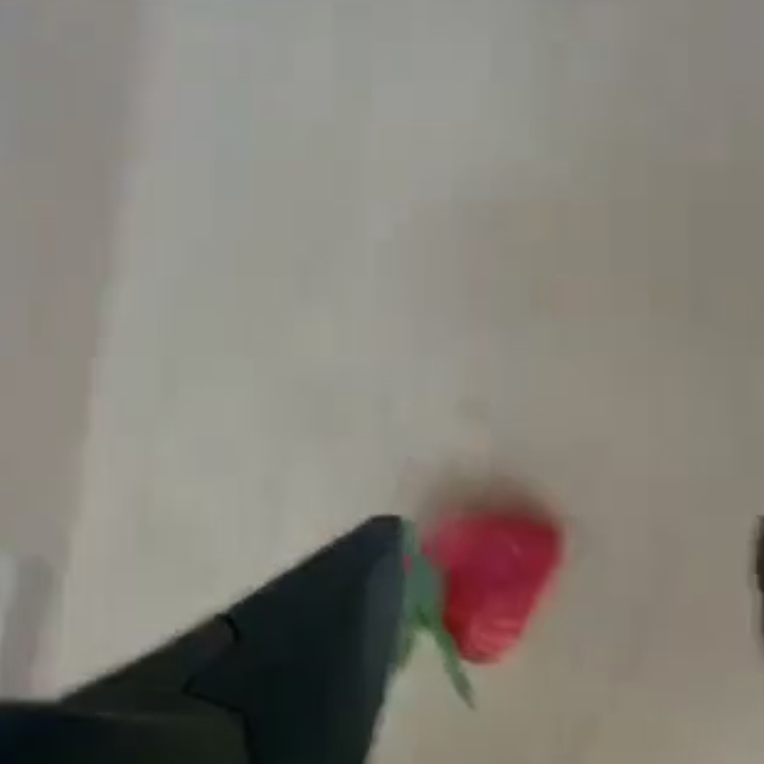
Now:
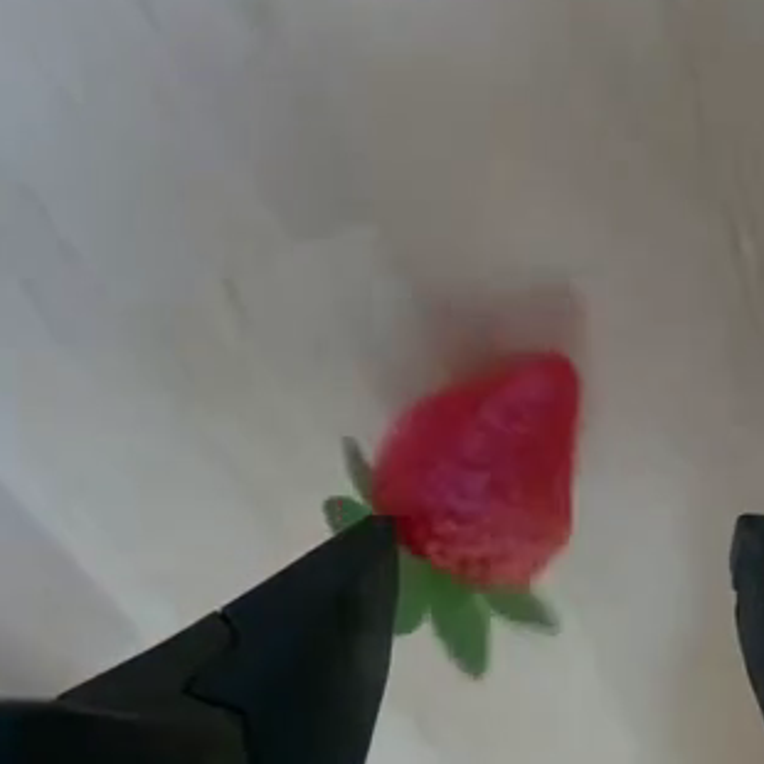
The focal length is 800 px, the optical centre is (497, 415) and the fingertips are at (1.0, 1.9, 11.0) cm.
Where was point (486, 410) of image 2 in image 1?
[488, 539]
